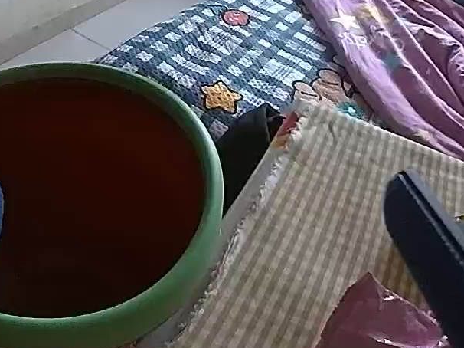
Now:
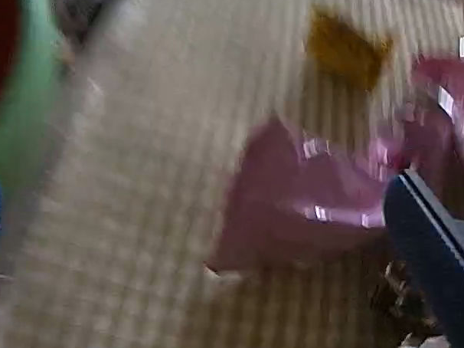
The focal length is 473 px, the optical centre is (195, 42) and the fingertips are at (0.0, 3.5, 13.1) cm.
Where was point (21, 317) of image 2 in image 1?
out of view
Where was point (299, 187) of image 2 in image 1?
[376, 322]
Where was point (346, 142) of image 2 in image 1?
[415, 297]
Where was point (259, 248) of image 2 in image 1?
out of view
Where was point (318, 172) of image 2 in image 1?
[391, 312]
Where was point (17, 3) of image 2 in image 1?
[202, 172]
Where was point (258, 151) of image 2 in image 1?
[351, 295]
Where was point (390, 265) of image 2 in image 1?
out of view
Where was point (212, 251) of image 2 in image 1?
out of view
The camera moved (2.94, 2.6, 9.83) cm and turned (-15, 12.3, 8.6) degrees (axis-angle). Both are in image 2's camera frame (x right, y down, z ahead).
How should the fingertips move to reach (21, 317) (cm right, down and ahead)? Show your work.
Match in image 1: out of view, so can't triangulate
Depth by eye: about 16.6 cm
Right of the camera: about -7.4 cm
Down from the camera: about 11.7 cm
Offset = (right, down, depth) - fingertips = (-7.4, 11.7, 16.6) - (0.0, 3.5, 13.1) = (-7.4, 8.2, 3.5) cm
Is that point where the fingertips would close? no
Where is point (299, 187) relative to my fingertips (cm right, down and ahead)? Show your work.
Match in image 1: (376, 322)
Lens distortion: too large to triangulate
Depth by eye: about 19.2 cm
Right of the camera: about 4.5 cm
Down from the camera: about 6.2 cm
Offset = (right, down, depth) - fingertips = (4.5, 6.2, 19.2) - (0.0, 3.5, 13.1) = (4.5, 2.7, 6.1) cm
Is that point where the fingertips would close? no
